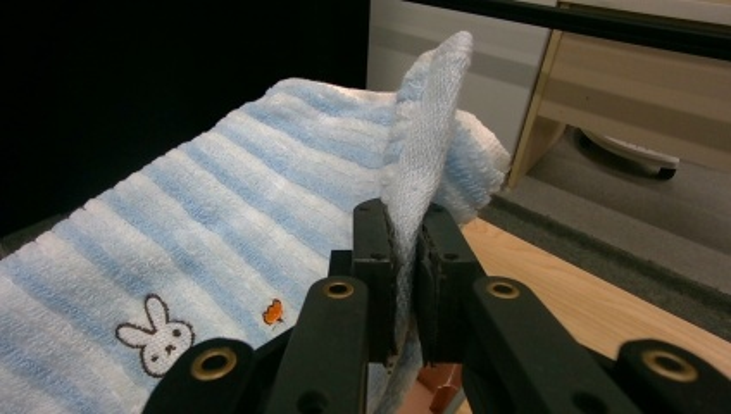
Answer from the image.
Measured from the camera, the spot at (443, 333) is 78 millimeters away.
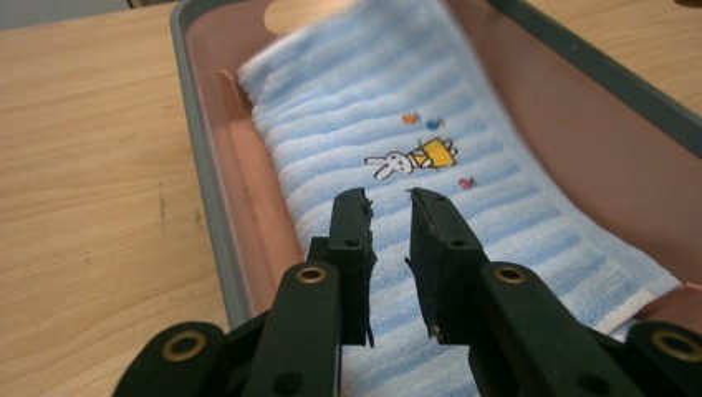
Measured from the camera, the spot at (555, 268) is 181 millimeters away.
